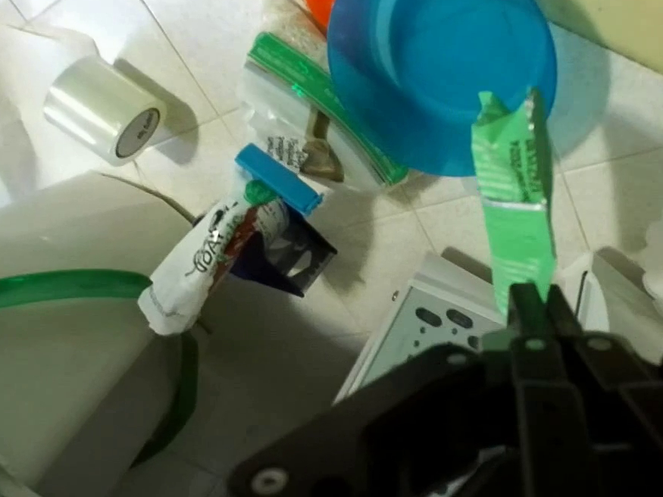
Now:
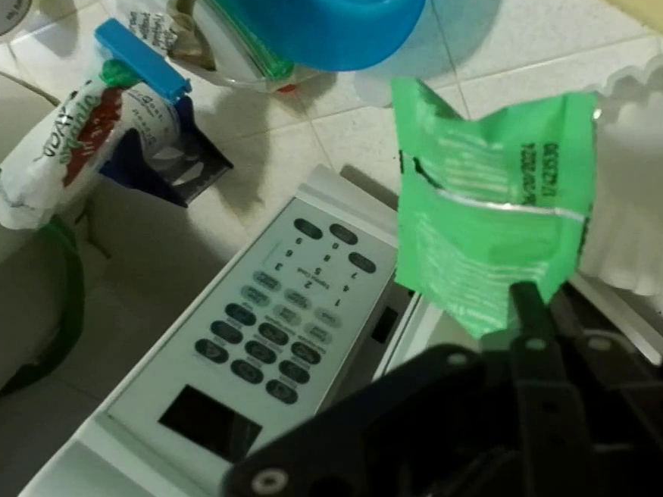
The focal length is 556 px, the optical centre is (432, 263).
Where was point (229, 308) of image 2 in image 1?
hidden
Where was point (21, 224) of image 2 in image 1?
[172, 330]
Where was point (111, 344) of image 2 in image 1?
[213, 415]
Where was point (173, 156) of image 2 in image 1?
[281, 246]
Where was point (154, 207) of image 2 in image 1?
[259, 291]
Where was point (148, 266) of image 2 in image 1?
[247, 341]
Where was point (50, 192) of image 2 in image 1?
[199, 300]
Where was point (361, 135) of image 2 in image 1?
[464, 221]
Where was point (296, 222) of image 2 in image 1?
[417, 311]
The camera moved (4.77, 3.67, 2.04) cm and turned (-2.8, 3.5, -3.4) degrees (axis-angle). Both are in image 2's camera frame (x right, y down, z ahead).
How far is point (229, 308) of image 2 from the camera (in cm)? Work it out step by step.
Same point in image 1: hidden, so can't triangulate
Depth: about 27.2 cm
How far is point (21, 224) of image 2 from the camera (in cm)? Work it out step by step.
Same point in image 1: (172, 330)
Lens distortion: small
Corrected for the turn = (172, 330) rotated by (2.8, -3.5, 3.4) degrees = (128, 287)
Disparity in x = 128 - 21 = 107 px
Pixels from centre = 128 - 432 = -304 px
Depth = (focal length * move right - pixels from centre * move ahead) / disparity = (556 * 4.77 - (-304) * 2.04) / 107 = (2652.12 - (-620.16)) / 107 = 3272.28 / 107 = 30.6 cm
